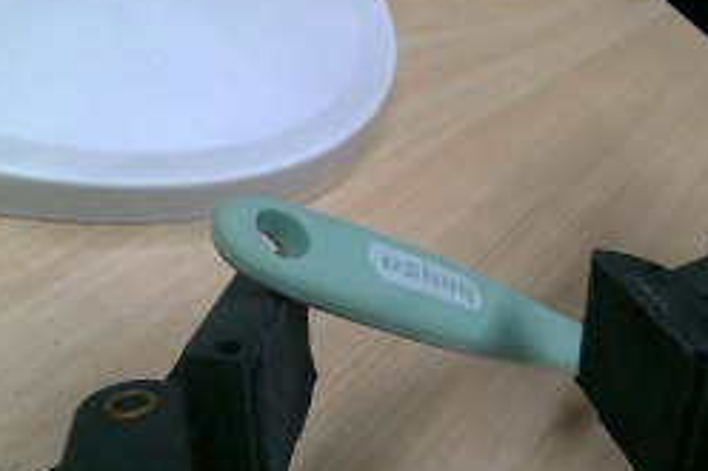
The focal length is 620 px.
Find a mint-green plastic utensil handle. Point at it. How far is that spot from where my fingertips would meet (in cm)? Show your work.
Where the fingertips would meet: at (463, 310), depth: about 11.2 cm
Mint-green plastic utensil handle: at (346, 269), depth: about 9.1 cm
Ahead = object depth - fingertip depth = 9.1 - 11.2 = -2.1 cm
Right of the fingertips: about -1.9 cm
Down from the fingertips: about -0.6 cm
Distance = sqrt(ahead^2 + right^2 + down^2) = sqrt((-2.1)^2 + (-1.9)^2 + (-0.6)^2) = 2.9 cm
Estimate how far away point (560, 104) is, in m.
0.279
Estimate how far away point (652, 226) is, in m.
0.253
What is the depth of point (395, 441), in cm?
14.5
